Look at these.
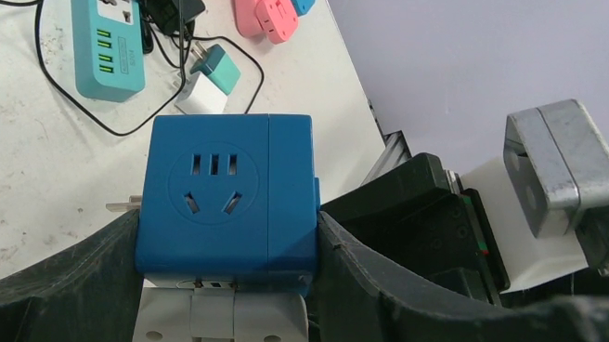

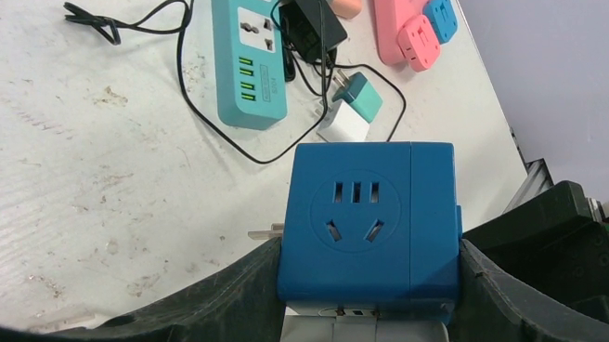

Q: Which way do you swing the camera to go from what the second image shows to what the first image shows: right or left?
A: Right.
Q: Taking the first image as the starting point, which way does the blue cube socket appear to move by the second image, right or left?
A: Right.
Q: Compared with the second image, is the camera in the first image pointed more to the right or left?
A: Right.
